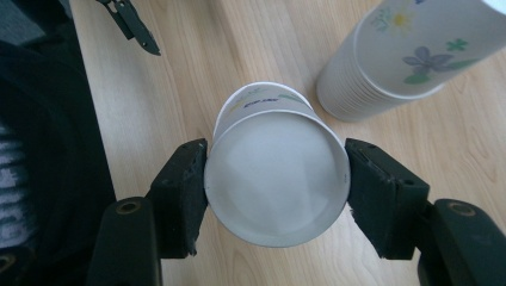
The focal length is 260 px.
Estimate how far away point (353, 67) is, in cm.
18.3
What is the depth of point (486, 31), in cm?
11.0
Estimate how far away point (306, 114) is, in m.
0.082
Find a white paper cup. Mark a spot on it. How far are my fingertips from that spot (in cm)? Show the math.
Where the fingertips would meet: at (273, 157), depth ≈ 11.2 cm
White paper cup: at (276, 181), depth ≈ 9.0 cm
Ahead = object depth - fingertip depth = 9.0 - 11.2 = -2.2 cm
Right of the fingertips ≈ -0.1 cm
Down from the fingertips ≈ 0.7 cm
Distance = sqrt(ahead^2 + right^2 + down^2) = sqrt((-2.2)^2 + (-0.1)^2 + 0.7^2) = 2.3 cm
